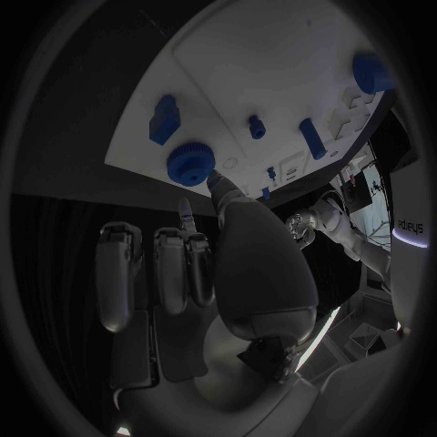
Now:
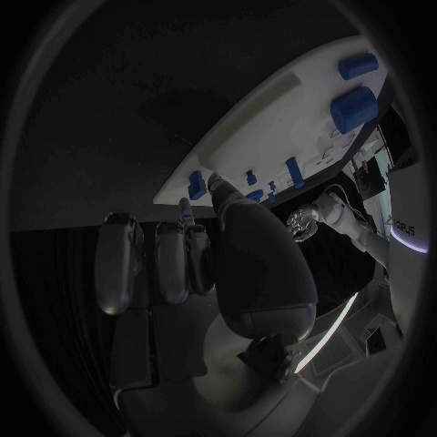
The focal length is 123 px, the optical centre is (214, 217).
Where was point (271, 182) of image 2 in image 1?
[271, 168]
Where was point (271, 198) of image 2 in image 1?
[266, 195]
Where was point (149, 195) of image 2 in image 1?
[103, 150]
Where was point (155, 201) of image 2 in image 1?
[110, 161]
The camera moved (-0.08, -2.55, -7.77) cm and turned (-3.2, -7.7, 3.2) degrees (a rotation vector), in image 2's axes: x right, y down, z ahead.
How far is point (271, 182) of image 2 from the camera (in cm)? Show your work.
In image 1: (271, 168)
Lens distortion: too large to triangulate
Estimated depth: about 28.1 cm
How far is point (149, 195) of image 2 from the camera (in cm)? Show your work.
In image 1: (103, 150)
Lens distortion: too large to triangulate
Estimated depth: about 17.6 cm
